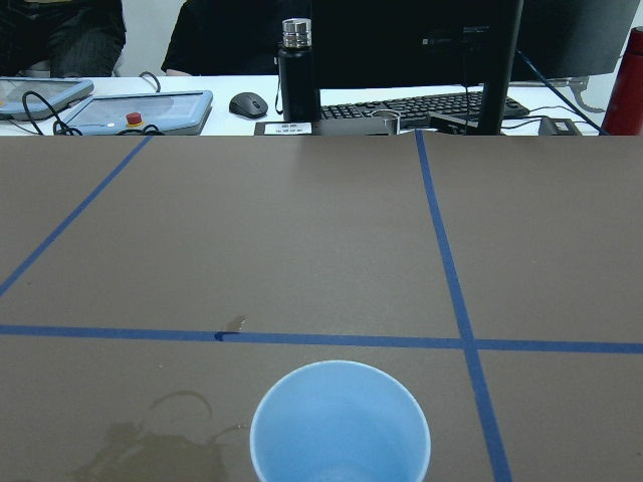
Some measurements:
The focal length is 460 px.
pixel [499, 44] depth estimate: 65 cm
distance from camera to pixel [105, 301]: 39 cm
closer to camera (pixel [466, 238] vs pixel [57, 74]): pixel [466, 238]
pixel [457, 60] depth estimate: 74 cm
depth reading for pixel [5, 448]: 29 cm
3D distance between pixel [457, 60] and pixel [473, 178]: 28 cm
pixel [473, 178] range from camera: 56 cm
